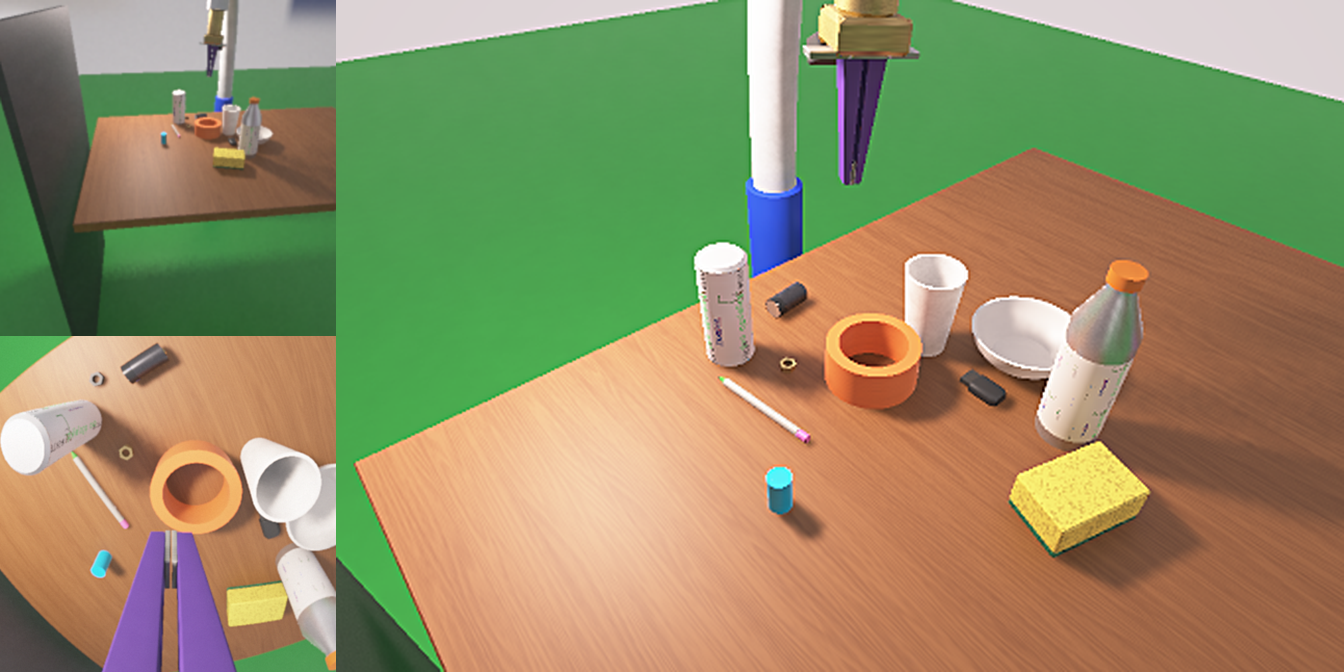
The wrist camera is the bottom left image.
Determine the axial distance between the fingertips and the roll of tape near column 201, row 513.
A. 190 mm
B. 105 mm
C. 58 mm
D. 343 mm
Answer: A. 190 mm
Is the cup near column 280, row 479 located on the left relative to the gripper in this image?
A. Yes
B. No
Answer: B. No
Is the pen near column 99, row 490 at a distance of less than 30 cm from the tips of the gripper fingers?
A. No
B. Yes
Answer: B. Yes
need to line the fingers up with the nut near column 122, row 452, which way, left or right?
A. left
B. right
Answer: A. left
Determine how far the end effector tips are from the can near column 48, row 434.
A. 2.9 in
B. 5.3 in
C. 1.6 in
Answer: B. 5.3 in
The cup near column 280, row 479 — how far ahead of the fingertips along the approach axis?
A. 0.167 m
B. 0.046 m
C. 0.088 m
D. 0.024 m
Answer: A. 0.167 m
